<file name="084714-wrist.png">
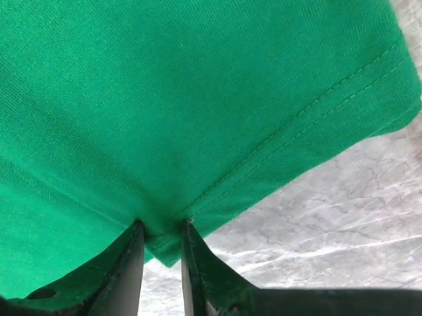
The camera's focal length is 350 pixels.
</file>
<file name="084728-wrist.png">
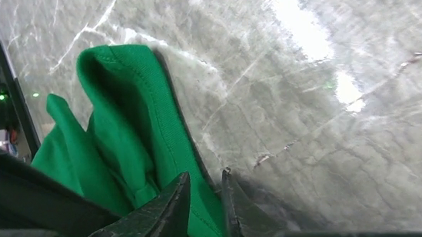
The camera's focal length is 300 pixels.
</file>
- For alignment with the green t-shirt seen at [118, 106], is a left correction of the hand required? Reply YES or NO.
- YES
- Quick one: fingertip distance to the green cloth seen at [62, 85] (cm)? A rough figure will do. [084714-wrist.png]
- Something like 7 cm.
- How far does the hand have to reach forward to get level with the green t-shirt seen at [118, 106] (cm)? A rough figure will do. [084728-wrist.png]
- 6 cm from the fingertips.
